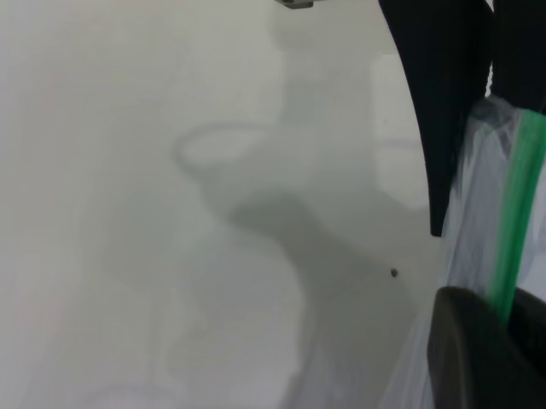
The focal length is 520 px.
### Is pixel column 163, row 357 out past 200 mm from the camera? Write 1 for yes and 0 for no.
1

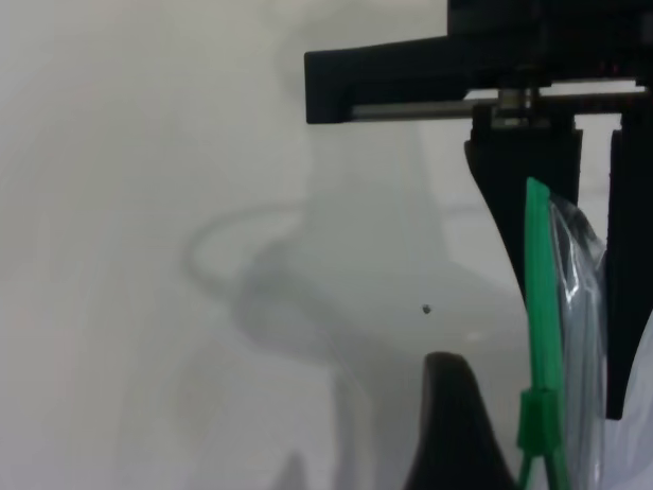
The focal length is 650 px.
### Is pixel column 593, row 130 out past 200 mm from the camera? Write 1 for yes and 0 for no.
1

